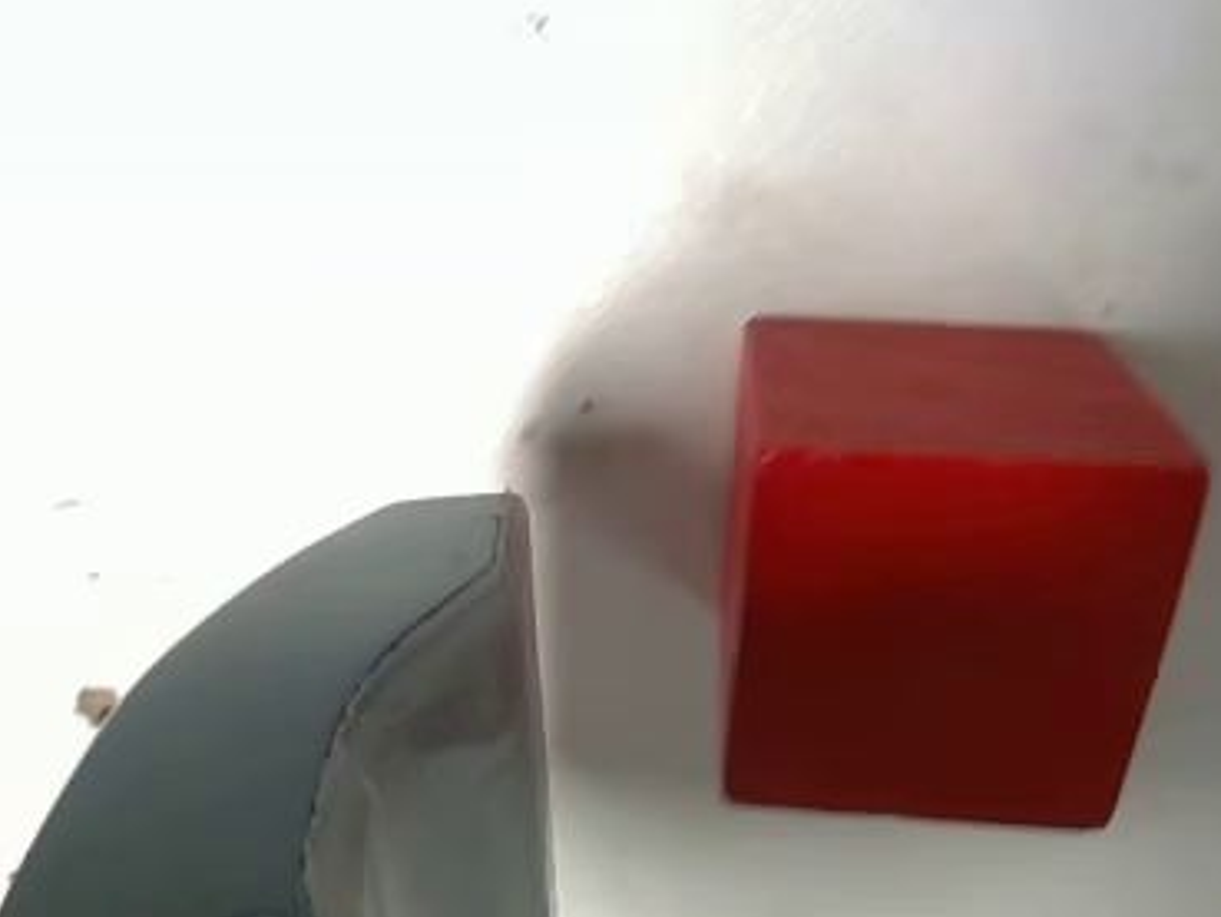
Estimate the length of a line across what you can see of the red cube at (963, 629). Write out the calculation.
True size ≈ 5.3 cm
Edges: (953, 819), (979, 330)
Size in the image = √((979 - 953)² + (819 - 330)²) = 490 px
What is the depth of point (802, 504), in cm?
11.7
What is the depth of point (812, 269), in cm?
14.5
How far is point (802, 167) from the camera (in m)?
0.14
